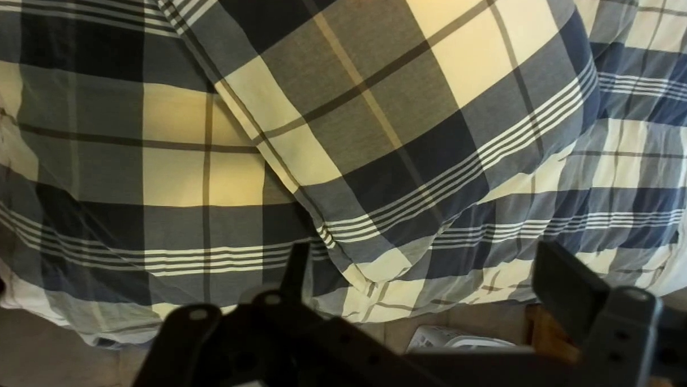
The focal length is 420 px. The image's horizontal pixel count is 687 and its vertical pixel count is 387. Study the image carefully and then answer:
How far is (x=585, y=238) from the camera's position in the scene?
2.969ft

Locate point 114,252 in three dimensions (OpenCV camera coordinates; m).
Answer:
(-0.297, 0.077, 0.544)

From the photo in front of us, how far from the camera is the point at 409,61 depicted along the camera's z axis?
0.41 metres

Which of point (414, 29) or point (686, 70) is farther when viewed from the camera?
point (686, 70)

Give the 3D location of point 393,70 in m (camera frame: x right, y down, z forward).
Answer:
(0.050, -0.122, 0.414)

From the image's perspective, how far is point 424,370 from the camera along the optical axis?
0.08m

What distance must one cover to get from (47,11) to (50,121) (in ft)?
0.43

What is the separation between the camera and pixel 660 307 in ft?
0.36

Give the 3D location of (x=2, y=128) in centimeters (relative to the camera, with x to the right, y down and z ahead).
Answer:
(-44.6, -8.4, 55.3)

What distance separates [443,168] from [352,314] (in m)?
0.37

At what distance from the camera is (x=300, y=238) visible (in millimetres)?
629

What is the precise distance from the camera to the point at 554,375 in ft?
0.28

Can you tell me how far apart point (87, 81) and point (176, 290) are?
0.29 m

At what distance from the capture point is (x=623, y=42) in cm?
82.1

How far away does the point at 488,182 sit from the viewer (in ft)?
1.67

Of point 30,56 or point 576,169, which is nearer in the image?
point 30,56

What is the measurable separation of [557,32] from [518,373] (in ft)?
1.60

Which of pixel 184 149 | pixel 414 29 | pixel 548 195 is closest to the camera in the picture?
pixel 414 29

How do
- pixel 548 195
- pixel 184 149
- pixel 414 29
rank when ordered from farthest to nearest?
pixel 548 195 → pixel 184 149 → pixel 414 29

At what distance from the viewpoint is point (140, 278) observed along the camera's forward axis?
560 mm

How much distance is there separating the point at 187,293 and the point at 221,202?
136 mm

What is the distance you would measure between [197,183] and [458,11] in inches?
15.04

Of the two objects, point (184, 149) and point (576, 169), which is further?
point (576, 169)
